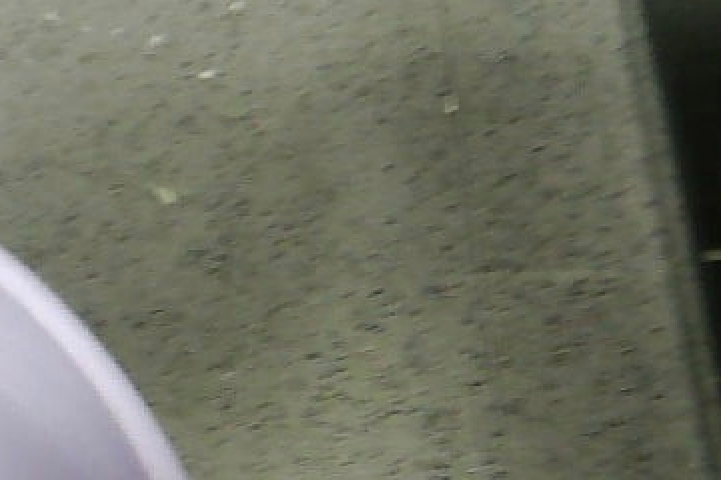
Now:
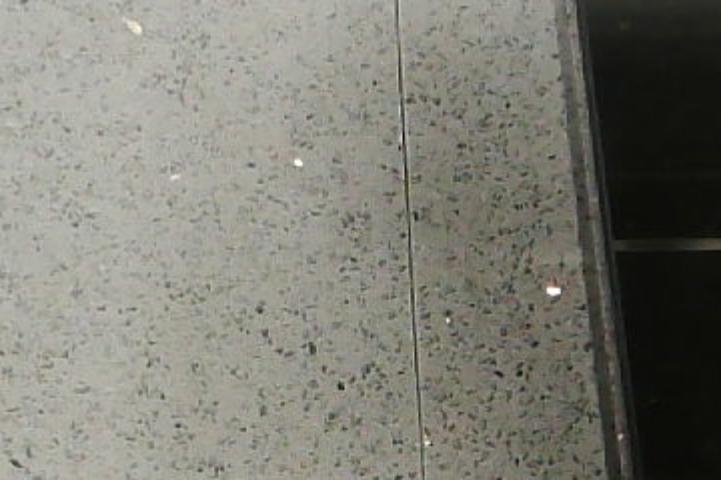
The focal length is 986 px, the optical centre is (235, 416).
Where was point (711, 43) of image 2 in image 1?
out of view
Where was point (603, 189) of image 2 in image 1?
[717, 367]
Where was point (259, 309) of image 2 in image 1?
out of view
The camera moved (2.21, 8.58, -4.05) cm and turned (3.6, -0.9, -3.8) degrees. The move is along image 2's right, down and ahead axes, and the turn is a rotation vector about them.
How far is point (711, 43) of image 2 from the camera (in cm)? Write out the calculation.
Match in image 1: out of view, so can't triangulate
Depth by eye ≈ 33.2 cm
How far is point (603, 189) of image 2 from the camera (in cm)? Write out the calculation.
Match in image 1: (717, 367)
Lens distortion: small
With the camera's turn undone = (717, 367) rotated by (-3.6, 0.9, 3.8) degrees = (736, 462)
Parallax in y = 462 - 189 = 273 px
Pixels from centre = 462 - 416 = 46 px
Depth = (focal length * move down - pixels from centre * move ahead) / parallax = (986 * 8.58 - 46 * (-4.05)) / 273 = (8459.88 - (-186.3)) / 273 = 8646.18 / 273 = 31.7 cm
